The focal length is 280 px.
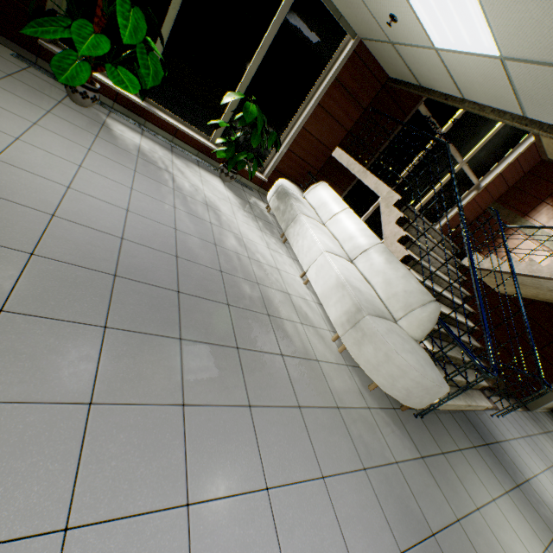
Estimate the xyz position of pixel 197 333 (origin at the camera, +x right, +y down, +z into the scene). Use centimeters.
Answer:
(-63, 46, 220)

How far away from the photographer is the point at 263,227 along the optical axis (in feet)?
15.9

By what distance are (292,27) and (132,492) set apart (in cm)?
633

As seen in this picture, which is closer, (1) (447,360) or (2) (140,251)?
(2) (140,251)

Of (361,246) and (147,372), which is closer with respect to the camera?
(147,372)

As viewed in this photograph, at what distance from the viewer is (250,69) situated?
488 cm

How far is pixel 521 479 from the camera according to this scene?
381cm

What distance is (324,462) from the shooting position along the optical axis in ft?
6.70

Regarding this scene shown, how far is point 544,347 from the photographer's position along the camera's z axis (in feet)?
23.0

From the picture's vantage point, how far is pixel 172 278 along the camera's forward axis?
2486mm

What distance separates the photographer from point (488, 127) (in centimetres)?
714

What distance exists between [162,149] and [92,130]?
3.73ft

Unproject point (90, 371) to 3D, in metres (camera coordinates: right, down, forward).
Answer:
(-1.04, 0.53, 1.54)

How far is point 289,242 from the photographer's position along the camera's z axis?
509cm

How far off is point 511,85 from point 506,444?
16.7 feet

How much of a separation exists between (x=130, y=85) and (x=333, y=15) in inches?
141

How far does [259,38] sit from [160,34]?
5.83 ft

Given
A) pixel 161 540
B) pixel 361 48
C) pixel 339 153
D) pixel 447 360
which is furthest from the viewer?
pixel 339 153

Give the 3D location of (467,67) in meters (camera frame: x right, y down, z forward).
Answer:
(2.34, -2.55, 3.38)

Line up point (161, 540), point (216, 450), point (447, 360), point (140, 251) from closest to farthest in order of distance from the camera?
point (161, 540)
point (216, 450)
point (140, 251)
point (447, 360)

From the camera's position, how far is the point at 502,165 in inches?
315

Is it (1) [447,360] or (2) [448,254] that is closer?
(1) [447,360]

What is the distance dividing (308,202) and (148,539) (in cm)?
527
